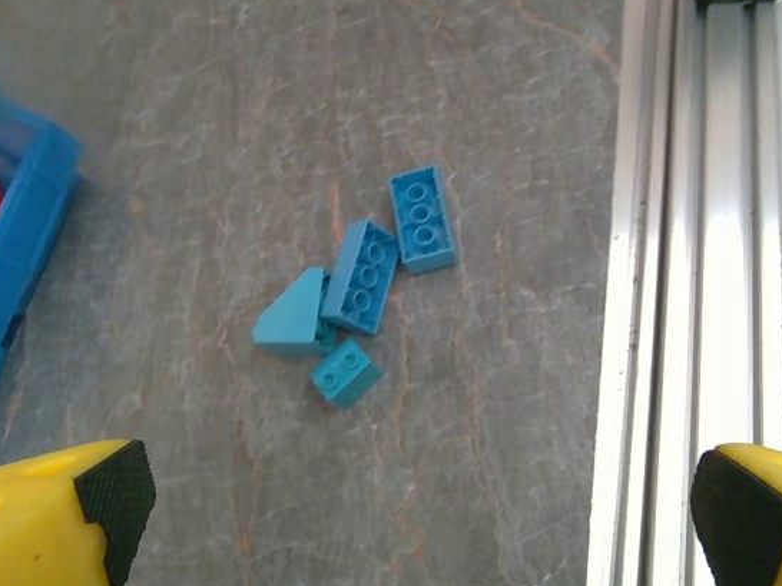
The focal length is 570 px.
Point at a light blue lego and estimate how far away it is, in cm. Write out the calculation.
Pixel: (417, 194)
Edges: (397, 225), (449, 214)
Size in pixels = √((449 − 397)² + (225 − 214)²) = 53 px
True size ≈ 3.5 cm
Distance = focal length × true size ÷ size in pixels = 570 × 3.5 ÷ 53 = 37.6 cm
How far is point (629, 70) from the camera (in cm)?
39.0
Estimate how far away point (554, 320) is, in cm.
32.9
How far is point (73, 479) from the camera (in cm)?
7.4
